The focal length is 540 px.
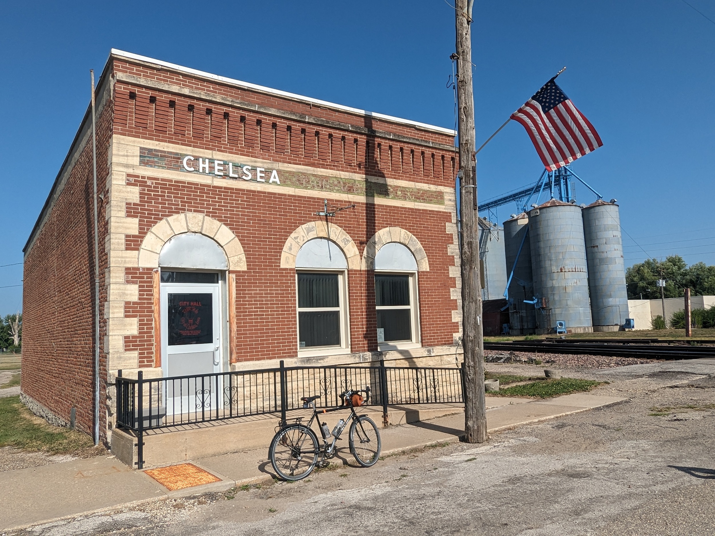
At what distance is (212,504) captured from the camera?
6.29 m

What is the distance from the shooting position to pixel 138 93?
9531 mm

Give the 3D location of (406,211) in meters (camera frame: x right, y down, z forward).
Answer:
(1.16, -1.34, 12.85)

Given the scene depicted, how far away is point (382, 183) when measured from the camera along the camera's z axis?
495 inches

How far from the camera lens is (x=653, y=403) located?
11.5 metres

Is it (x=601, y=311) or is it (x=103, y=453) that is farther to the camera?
(x=601, y=311)

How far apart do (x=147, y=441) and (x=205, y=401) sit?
1.88 metres

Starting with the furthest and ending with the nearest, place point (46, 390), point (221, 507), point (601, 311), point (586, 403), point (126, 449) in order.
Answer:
point (601, 311), point (46, 390), point (586, 403), point (126, 449), point (221, 507)

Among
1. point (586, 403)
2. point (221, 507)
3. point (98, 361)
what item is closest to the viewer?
point (221, 507)

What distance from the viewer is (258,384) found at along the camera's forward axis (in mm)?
10258

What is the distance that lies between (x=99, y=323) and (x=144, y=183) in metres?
2.56

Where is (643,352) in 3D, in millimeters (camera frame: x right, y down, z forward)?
(11705, 3471, 22266)

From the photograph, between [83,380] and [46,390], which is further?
[46,390]

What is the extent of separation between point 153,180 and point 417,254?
20.1 feet

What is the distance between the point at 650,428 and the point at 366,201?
23.1 ft

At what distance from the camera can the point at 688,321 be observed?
3162 centimetres

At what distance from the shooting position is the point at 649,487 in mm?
5844

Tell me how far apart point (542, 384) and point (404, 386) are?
4819 mm

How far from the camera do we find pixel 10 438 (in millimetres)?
11422

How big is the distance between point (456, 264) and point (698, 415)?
6.00 m

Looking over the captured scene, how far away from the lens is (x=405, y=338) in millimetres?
12727

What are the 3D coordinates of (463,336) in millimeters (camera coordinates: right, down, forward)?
(1782, 1147, 9141)

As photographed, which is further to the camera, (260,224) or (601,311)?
(601,311)
